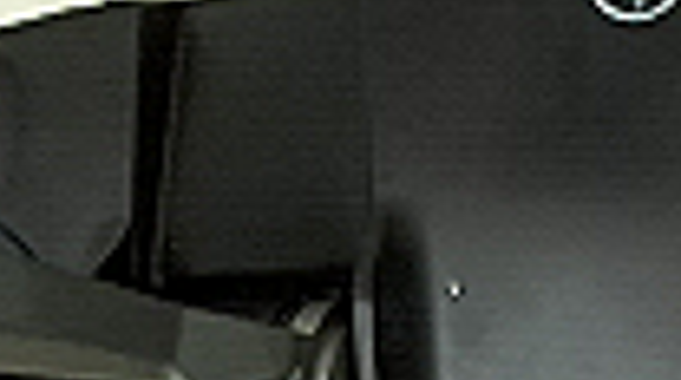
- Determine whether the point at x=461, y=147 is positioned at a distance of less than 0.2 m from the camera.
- no
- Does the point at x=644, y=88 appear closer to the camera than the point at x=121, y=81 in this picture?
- yes
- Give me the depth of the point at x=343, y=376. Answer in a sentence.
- Looking through the camera, the point at x=343, y=376 is about 0.324 m away.
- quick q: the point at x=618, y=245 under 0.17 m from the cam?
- no
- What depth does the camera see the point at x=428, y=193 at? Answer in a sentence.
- The camera's distance to the point at x=428, y=193 comes out to 0.370 m.
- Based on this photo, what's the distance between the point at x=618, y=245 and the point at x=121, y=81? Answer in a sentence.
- A straight line from the point at x=618, y=245 to the point at x=121, y=81 would be 0.382 m long.
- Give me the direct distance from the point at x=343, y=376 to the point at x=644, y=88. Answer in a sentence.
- The direct distance between the point at x=343, y=376 and the point at x=644, y=88 works out to 0.240 m.
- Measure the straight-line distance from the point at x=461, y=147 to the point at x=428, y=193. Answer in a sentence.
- Between the point at x=461, y=147 and the point at x=428, y=193, the distance is 0.036 m.
